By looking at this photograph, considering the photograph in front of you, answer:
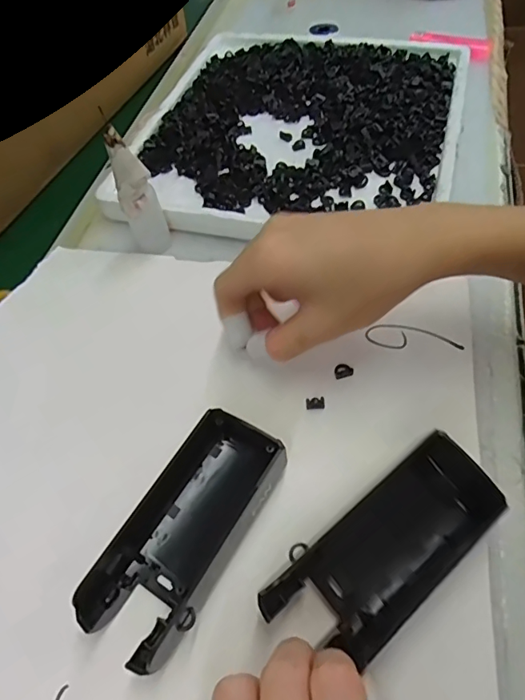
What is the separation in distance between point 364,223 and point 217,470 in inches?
5.66

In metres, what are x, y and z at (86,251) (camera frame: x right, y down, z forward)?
(-0.128, -0.072, 0.351)

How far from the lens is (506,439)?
0.253 m

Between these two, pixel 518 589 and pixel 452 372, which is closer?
pixel 518 589

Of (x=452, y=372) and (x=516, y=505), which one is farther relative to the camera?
(x=452, y=372)

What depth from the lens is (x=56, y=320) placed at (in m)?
0.322

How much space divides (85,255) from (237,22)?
0.383 meters

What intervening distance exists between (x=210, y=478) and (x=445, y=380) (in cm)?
14.0

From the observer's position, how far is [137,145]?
391 millimetres

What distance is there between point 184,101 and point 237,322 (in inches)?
10.46

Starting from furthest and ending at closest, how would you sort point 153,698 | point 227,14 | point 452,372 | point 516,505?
point 227,14 → point 452,372 → point 516,505 → point 153,698

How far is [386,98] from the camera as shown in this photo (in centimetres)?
40.4

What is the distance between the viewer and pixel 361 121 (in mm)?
386

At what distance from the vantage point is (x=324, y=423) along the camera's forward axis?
10.23 inches

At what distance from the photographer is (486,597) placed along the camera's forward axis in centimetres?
20.9

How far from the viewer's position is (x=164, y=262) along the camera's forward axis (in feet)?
1.131

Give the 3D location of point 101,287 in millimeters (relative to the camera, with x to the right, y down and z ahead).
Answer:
(-113, -44, 338)

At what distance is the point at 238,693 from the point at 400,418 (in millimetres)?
151

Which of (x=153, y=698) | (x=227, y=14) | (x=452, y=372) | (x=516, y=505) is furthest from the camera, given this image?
(x=227, y=14)

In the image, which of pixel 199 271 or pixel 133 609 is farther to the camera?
pixel 199 271

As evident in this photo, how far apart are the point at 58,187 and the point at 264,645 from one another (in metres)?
0.400

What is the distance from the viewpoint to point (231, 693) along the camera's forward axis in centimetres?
15.6

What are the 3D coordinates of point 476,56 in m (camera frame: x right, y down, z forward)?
(0.200, -0.274, 0.451)
